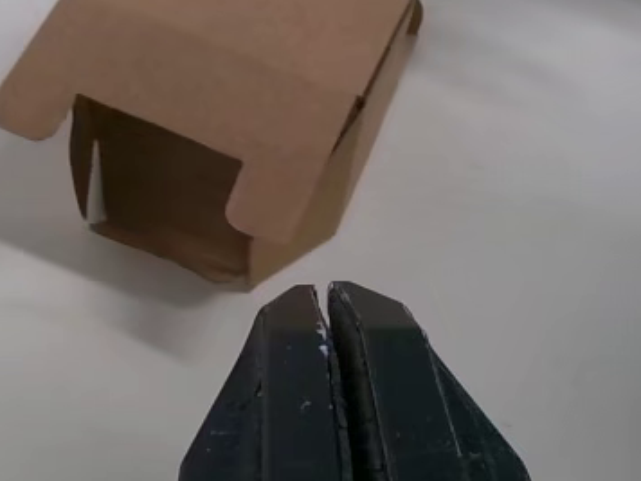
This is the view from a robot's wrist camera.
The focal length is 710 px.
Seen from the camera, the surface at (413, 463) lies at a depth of 6.2 cm.
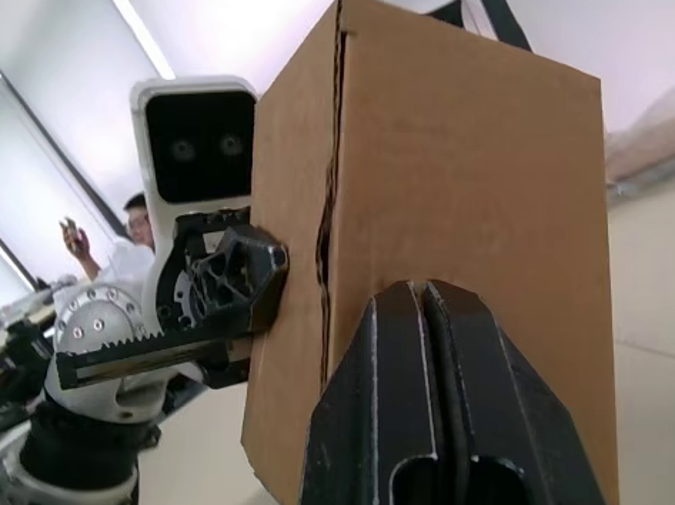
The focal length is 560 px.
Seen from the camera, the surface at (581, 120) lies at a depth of 12.5 cm.
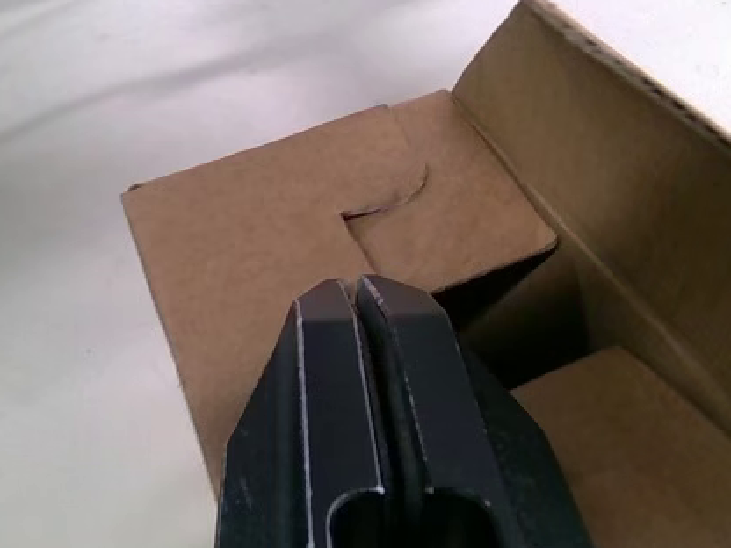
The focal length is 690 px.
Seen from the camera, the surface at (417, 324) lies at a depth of 7.8 cm.
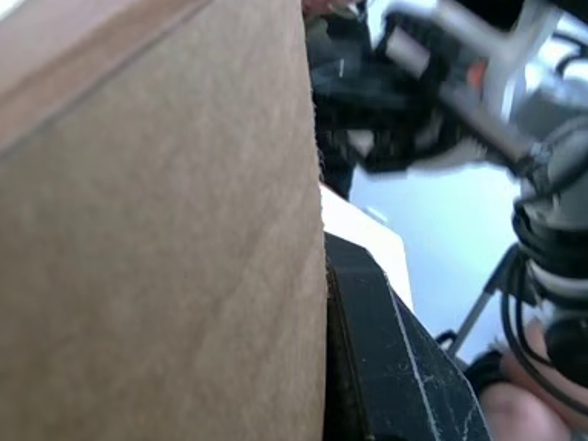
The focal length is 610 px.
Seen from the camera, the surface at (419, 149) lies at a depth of 24.5 cm.
